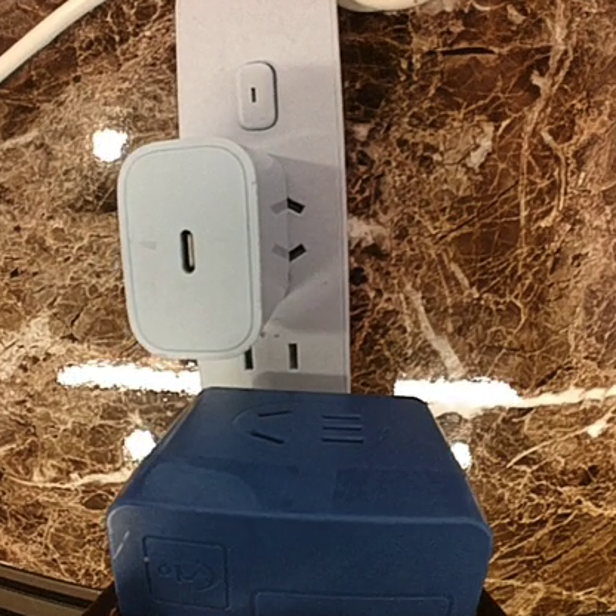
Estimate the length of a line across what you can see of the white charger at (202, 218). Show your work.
Actual span ≈ 4.2 cm
Edges: (200, 138), (207, 358)
Apparent span = √((207 - 200)² + (358 - 138)²) = 220 px
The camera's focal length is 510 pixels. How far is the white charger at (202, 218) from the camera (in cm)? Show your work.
Depth = focal length × actual span / apparent span = 510 × 4.2 / 220 = 9.7 cm
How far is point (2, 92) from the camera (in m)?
0.153
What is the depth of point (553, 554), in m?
0.183
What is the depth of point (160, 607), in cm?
7.4
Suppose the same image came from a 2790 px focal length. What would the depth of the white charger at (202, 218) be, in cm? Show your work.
Depth = focal length × actual span / apparent span = 2790 × 4.2 / 220 = 53.3 cm
